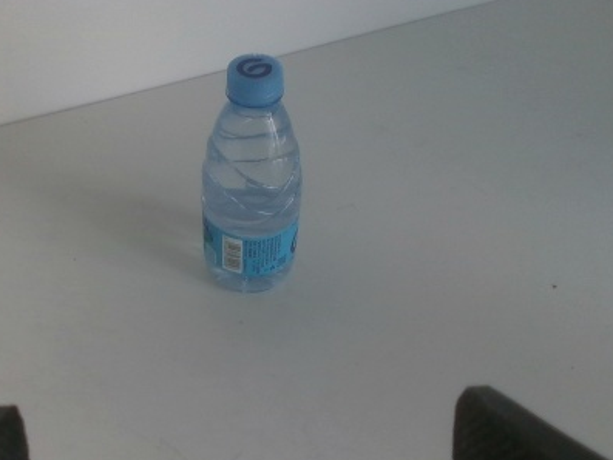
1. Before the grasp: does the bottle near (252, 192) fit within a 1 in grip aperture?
no
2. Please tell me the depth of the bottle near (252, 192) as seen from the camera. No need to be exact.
41 cm
